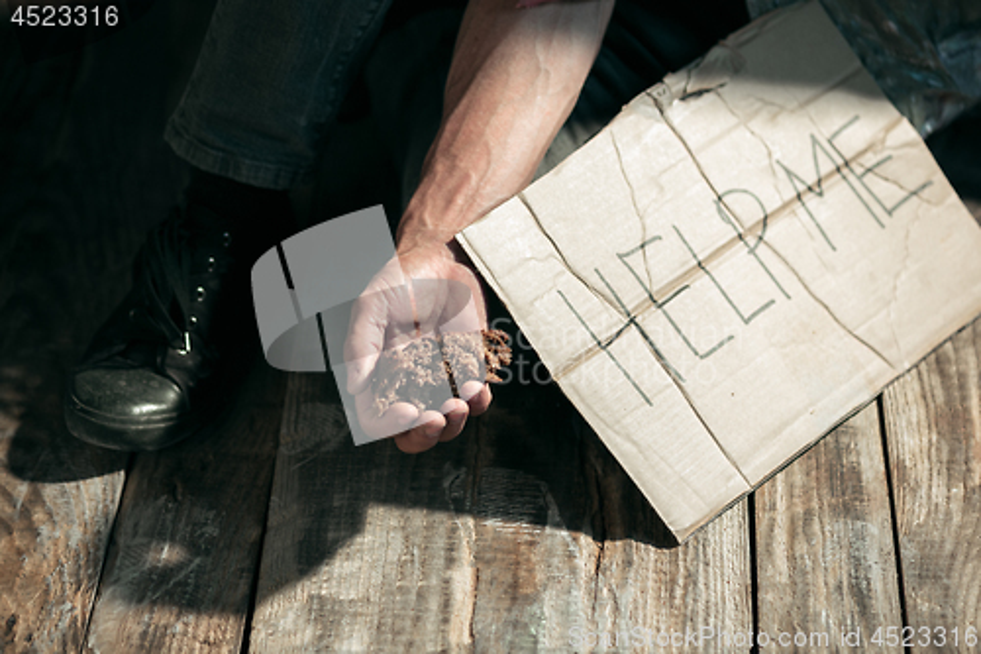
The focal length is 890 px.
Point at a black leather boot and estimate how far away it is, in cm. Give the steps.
Position in the image: (177, 327)
Opposite edges: (104, 446), (259, 191)
Size in pixels = sqrt((259 - 104)**2 + (446 - 191)**2) = 298 px
True size ~ 24.0 cm
Distance from the camera = focal length * true size / size in pixels = 890 * 24.0 / 298 = 71.7 cm
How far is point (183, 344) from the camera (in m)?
0.710
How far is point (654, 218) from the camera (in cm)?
63.1
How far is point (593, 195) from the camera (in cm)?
62.4
